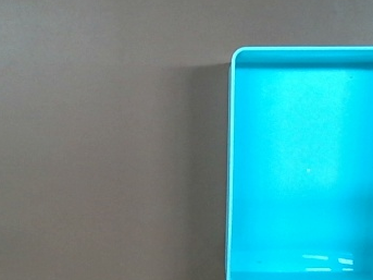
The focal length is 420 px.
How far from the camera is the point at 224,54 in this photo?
0.577 metres

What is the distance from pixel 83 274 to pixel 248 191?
273 mm

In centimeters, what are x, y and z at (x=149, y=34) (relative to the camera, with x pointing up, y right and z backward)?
(14.1, -5.0, -57.3)

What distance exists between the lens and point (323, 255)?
0.609 metres

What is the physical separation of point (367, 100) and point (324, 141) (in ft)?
0.254

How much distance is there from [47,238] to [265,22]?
433 millimetres

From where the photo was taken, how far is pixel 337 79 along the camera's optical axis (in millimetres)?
583

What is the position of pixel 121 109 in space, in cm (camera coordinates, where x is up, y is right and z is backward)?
(4.2, -9.1, -58.3)

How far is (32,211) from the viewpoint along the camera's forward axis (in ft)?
1.957

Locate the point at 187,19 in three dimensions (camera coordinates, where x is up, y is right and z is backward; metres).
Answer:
(0.160, 0.001, -0.572)

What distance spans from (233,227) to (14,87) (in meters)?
0.365

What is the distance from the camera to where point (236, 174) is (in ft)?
1.954

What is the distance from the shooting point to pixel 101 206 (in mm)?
598

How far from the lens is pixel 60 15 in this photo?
567 mm

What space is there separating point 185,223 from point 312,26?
320mm

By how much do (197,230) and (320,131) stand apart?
221mm

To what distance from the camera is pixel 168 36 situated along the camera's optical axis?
0.574m

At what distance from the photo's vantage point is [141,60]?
576mm
